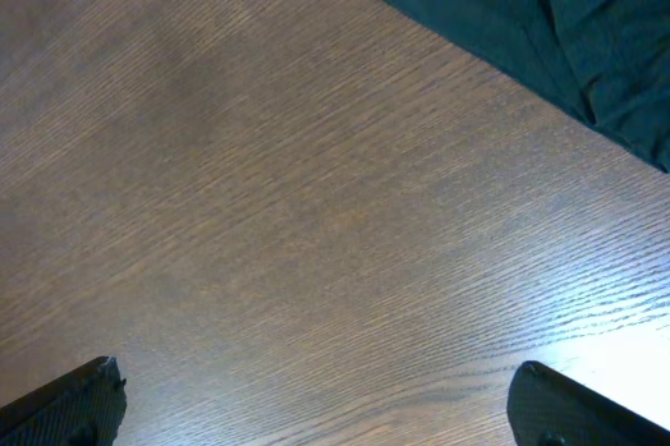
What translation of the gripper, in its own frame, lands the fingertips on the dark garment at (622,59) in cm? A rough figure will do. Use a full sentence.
Relative to the gripper's fingertips, the dark garment is positioned 17cm right, 6cm up and 17cm forward.

